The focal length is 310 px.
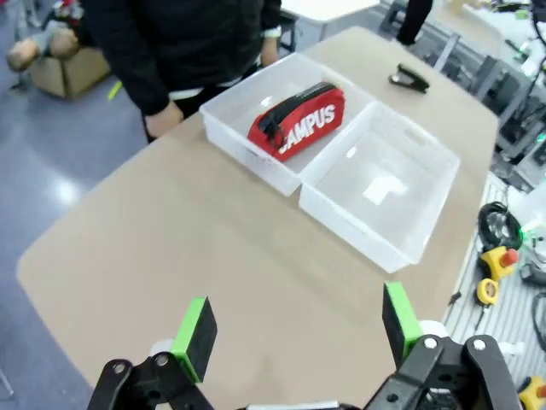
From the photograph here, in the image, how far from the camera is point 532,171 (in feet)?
5.498

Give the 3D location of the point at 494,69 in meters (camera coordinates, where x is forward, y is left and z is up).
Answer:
(1.505, -1.421, 0.915)

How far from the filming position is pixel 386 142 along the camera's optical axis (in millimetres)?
633

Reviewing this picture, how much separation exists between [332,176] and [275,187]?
0.367 feet

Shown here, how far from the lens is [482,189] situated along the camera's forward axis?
63.0 centimetres

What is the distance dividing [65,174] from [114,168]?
1.069ft

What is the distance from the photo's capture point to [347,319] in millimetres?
432

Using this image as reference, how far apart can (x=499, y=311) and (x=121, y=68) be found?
1.039m

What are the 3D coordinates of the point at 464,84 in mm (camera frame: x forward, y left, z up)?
(2220, -1666, 1114)

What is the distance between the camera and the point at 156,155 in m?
0.528

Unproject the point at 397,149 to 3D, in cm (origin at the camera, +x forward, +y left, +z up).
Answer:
(62.6, -26.2, 13.3)

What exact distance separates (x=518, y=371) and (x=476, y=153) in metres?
0.587

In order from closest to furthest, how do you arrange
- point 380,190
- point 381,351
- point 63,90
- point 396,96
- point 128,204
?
point 381,351, point 128,204, point 380,190, point 396,96, point 63,90

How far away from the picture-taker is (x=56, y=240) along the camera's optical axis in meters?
0.416

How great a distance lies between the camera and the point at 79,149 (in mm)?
1601

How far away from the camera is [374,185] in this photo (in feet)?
1.860

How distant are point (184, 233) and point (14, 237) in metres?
1.508

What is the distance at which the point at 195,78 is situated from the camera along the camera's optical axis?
671 millimetres

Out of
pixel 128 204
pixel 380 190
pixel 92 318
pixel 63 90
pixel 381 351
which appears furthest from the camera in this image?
pixel 63 90

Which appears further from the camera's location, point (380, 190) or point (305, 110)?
point (380, 190)

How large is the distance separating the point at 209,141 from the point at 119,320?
1.156 feet

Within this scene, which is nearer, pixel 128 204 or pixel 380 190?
pixel 128 204

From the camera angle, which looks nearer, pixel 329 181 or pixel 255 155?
pixel 255 155
